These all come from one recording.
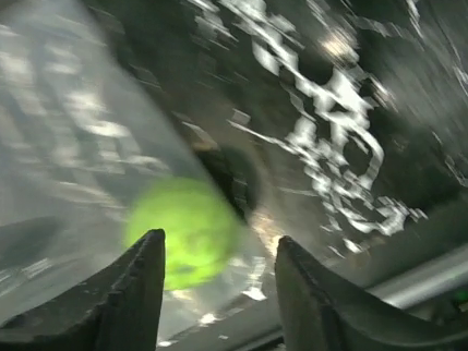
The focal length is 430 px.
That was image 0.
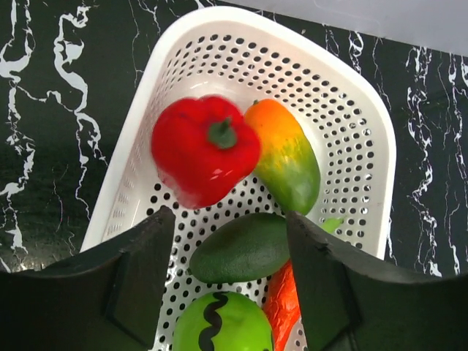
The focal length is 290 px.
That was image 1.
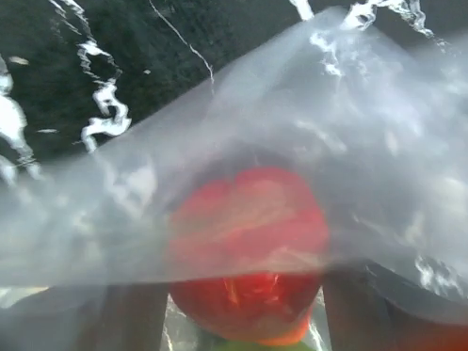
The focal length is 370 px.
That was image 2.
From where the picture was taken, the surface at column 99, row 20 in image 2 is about 16 cm away.
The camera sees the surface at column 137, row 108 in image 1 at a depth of 18 cm.
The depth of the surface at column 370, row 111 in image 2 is 20 cm.
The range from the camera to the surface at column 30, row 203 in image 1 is 23 cm.
